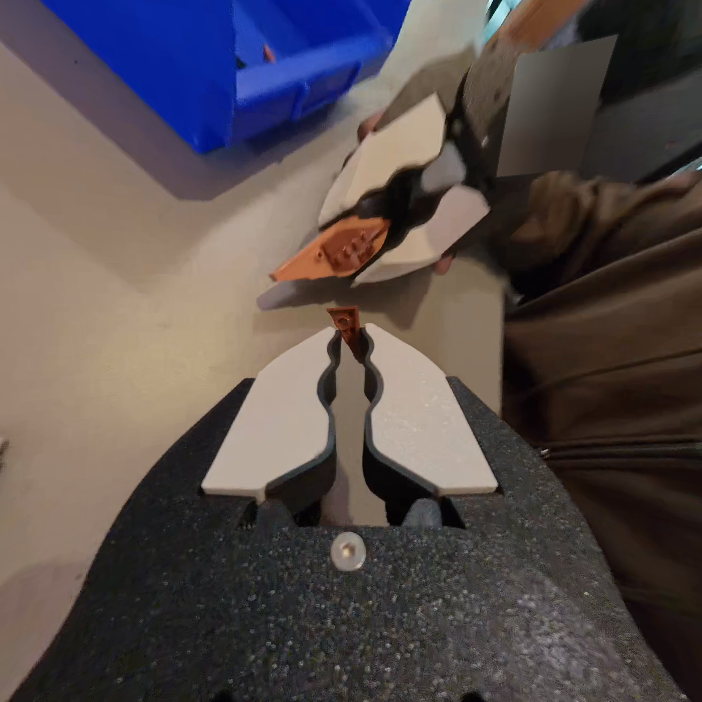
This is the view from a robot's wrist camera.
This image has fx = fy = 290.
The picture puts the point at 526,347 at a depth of 320 millimetres.
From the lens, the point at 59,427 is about 110 millimetres away.
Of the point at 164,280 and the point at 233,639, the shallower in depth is the point at 233,639.
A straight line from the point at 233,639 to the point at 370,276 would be 167 millimetres long.
